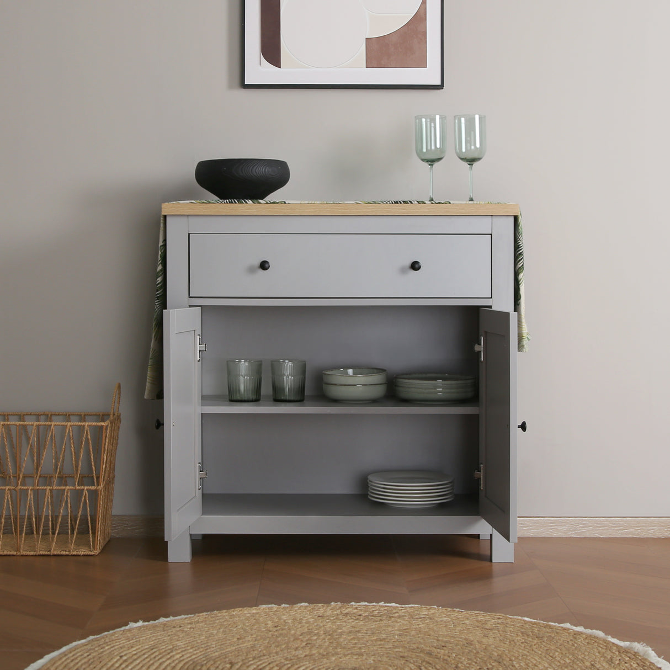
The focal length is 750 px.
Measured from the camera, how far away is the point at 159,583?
6.48 feet

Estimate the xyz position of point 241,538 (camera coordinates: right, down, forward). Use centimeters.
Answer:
(-30, 65, 240)

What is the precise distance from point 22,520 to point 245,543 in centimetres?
76

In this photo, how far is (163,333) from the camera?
1.94 m

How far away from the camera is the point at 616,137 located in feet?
8.04

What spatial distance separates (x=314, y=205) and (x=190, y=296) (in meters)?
0.44

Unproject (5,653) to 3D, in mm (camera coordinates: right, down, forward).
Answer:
(-683, 659, 1553)

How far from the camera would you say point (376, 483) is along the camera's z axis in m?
2.32

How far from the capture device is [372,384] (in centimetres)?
227

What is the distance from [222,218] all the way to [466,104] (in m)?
0.92

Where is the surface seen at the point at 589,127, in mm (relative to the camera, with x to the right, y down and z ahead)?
(832, -677, 2449)

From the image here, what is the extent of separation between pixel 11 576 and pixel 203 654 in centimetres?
85

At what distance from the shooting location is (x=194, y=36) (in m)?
2.43

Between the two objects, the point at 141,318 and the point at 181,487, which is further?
the point at 141,318

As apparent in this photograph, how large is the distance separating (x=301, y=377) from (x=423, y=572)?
0.66m

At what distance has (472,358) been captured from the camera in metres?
2.46

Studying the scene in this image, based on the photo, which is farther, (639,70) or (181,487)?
(639,70)

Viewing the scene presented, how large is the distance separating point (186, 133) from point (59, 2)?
58 cm

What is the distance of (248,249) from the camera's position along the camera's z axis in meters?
2.12

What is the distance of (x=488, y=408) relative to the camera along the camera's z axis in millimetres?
2129
